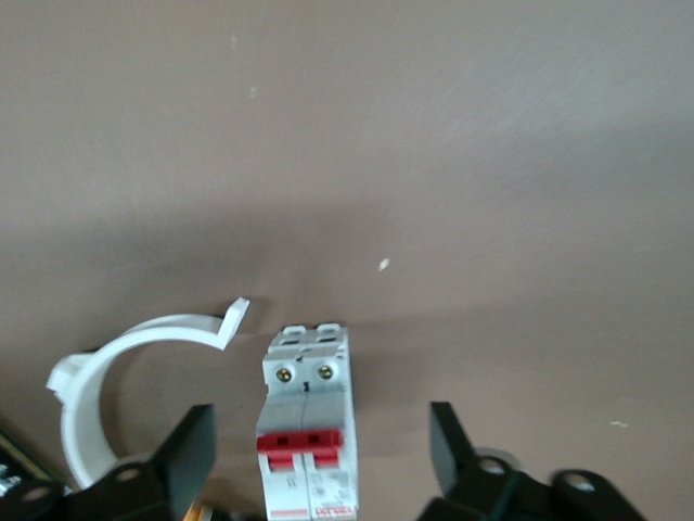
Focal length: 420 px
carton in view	No
gripper translation to the breaker seen at (307,429)	Left: 0.5 cm, down: 0.2 cm, back: 0.7 cm
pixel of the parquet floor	Not in frame
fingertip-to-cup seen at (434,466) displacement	Cup not found
